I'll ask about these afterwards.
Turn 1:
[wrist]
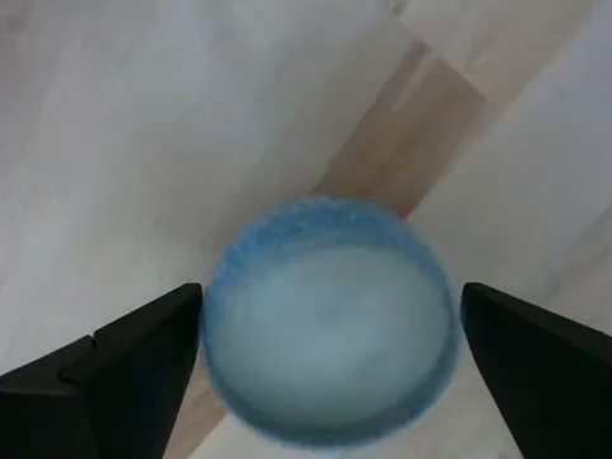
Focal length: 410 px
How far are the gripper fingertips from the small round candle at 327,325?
10 millimeters.

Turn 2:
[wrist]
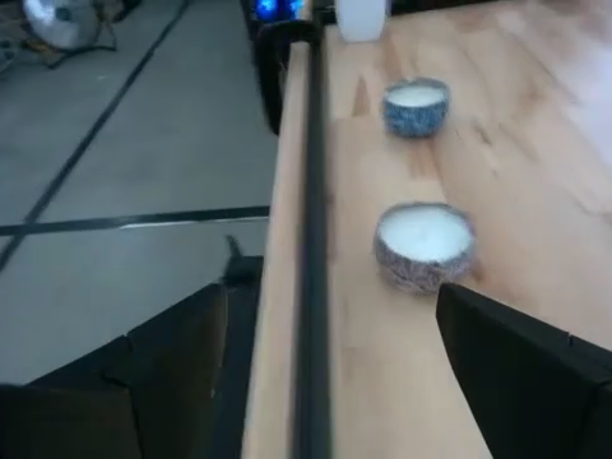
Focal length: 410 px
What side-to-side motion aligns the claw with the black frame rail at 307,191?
Left 2 millimeters.

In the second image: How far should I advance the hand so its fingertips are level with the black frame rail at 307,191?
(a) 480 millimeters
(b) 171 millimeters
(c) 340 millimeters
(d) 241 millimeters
d

